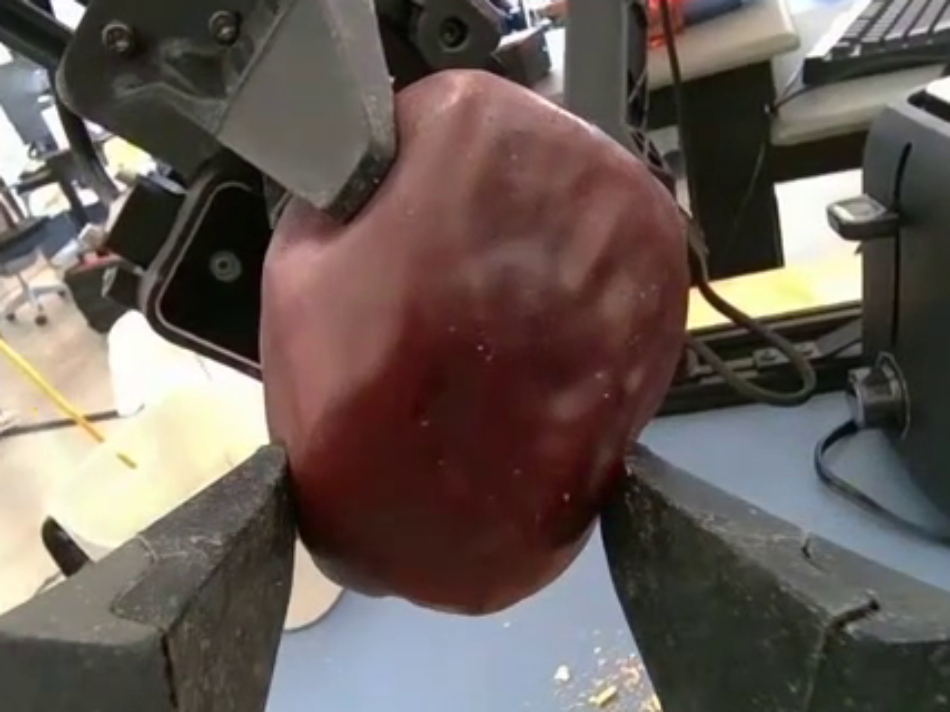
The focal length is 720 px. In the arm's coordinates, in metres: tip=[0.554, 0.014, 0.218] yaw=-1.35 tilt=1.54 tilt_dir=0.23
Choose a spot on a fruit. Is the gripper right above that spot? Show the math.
Fruit: at (472, 368)
Where the gripper would land: (466, 477)
Gap right in the picture ≈ 0.006 m
Gap up in the picture ≈ -0.009 m (measured in the arm's xy plane; from this camera angle, the point appears above the landing spot)
Picture right, in the arm's axes = (cos(yaw), sin(yaw)) = (cos(-1.35), sin(-1.35)) = (0.219, -0.976)
Picture up, in the arm's axes = (-sin(yaw), cos(yaw)) = (0.976, 0.219)
Move = gap right · picture right + gap up · picture up = 0.006 · (0.219, -0.976) + (-0.009) · (0.976, 0.219) = (-0.007, -0.008) m
New position = tip + move = (0.554, 0.014) + (-0.007, -0.008) = (0.547, 0.006) m
Distance to move = √((-0.007)² + (-0.008)²) = 0.011 m
Lined up (within 0.02 m)? 0.011 < 0.02, so yes
